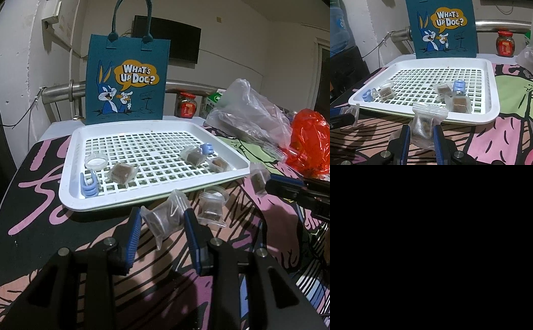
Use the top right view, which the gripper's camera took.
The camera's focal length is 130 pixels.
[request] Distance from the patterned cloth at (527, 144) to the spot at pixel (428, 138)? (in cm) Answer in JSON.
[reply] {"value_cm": 15.3}
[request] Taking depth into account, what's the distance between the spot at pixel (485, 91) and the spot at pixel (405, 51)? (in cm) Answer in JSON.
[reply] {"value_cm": 64.5}
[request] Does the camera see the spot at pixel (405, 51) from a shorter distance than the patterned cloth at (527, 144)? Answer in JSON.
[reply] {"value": false}
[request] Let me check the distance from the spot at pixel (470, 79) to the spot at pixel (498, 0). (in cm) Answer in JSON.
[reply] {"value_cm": 148.0}
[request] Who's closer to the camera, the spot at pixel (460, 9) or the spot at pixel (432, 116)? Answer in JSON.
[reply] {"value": "spot at pixel (432, 116)"}
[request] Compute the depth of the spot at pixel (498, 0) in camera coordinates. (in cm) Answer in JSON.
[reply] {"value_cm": 118.9}
